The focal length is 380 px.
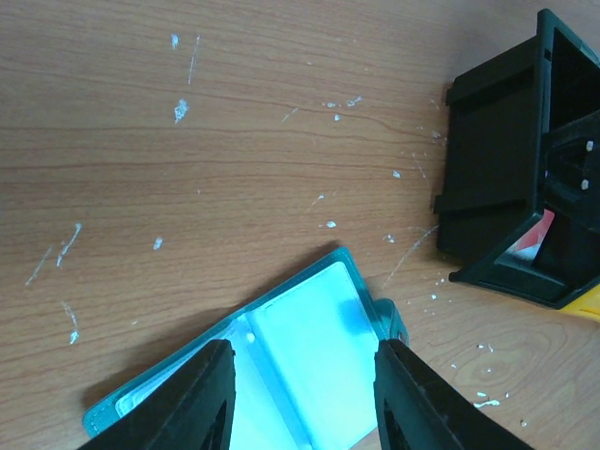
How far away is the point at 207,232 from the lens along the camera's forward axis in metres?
0.20

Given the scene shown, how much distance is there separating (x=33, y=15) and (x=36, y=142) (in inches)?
2.32

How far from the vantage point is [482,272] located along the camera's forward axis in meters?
0.24

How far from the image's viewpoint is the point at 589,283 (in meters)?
0.28

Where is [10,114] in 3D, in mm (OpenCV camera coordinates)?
(-126, -48, 162)

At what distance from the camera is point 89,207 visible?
0.17m

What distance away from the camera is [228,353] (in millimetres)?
94

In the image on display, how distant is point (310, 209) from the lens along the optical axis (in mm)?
230

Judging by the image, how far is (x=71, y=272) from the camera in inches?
6.54

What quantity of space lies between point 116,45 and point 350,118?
0.14 meters

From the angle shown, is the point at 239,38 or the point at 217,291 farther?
the point at 239,38

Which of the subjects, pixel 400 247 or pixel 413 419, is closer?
pixel 413 419

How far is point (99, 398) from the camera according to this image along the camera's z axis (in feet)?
0.55

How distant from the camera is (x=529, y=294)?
0.893 ft

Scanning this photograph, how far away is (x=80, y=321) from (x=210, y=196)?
0.275 feet

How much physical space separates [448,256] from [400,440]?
225 millimetres

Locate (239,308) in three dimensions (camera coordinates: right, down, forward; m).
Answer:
(-0.033, 0.045, 0.202)

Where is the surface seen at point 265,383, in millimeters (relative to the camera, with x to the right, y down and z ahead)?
(-18, 82, 195)

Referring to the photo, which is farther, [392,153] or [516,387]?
[516,387]

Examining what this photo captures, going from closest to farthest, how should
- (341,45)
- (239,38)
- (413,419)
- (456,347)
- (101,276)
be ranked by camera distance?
(413,419) → (101,276) → (239,38) → (341,45) → (456,347)

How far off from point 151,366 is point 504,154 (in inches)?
9.52

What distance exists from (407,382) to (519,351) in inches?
11.94

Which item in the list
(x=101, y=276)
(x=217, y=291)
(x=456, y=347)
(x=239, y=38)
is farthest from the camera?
(x=456, y=347)
